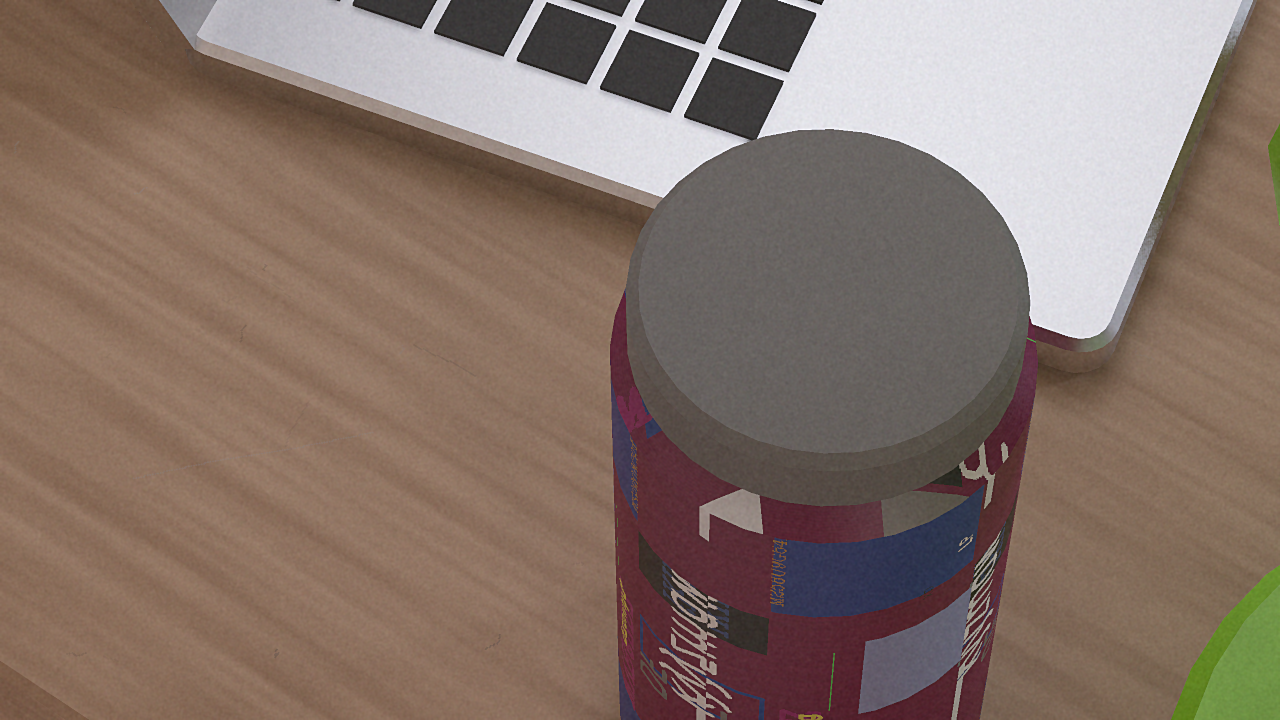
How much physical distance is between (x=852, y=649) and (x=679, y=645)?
3.3cm

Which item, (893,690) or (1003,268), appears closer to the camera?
(1003,268)

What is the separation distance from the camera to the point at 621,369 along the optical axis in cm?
57.5

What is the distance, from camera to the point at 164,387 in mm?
729

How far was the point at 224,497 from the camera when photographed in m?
0.715

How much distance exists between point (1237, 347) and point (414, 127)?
17.6cm

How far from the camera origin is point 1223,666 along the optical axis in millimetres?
656

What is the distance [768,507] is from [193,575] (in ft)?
0.599

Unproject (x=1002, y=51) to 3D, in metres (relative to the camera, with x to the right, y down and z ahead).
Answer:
(0.076, -0.065, 0.756)

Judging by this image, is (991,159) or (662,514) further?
(991,159)

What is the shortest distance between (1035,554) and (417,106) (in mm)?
160

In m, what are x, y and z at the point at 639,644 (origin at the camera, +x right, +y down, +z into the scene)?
(0.000, 0.050, 0.630)

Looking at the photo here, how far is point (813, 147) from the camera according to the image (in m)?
0.575

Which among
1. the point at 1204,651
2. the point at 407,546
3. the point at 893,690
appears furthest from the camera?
the point at 407,546

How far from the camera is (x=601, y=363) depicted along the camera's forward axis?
2.398 feet

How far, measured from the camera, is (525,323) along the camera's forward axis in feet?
2.415

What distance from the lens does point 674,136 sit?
0.745 m

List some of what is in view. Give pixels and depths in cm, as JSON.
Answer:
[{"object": "jar", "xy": [817, 436], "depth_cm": 54.8}]
